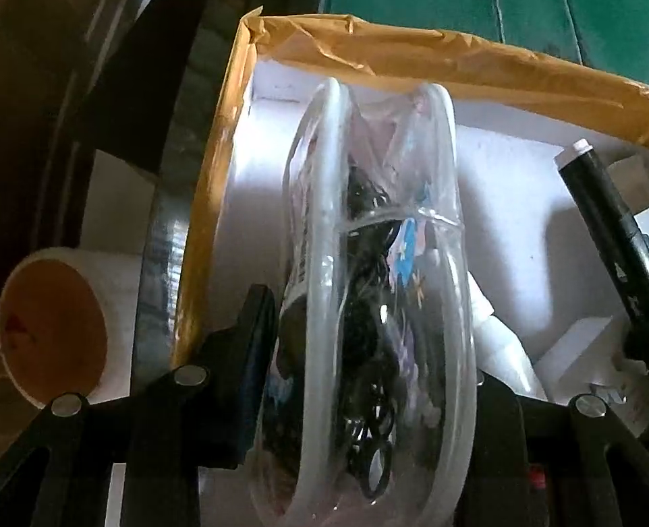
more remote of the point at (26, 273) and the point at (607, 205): the point at (26, 273)
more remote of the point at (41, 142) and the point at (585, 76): the point at (41, 142)
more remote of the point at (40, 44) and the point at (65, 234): the point at (65, 234)
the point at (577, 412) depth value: 6.8cm
